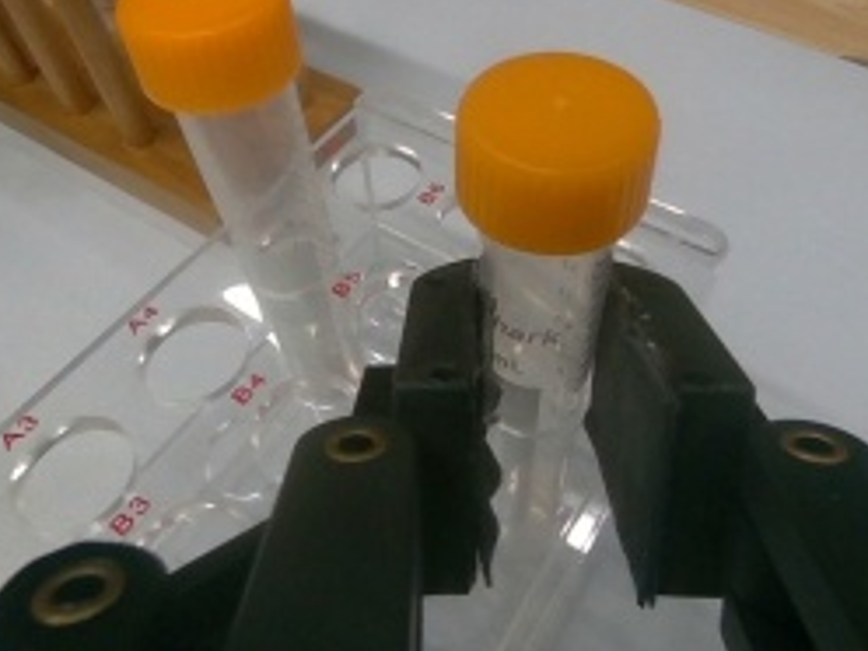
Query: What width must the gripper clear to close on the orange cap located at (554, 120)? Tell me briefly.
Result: The width of the orange cap located at (554, 120) is 0.018 metres.
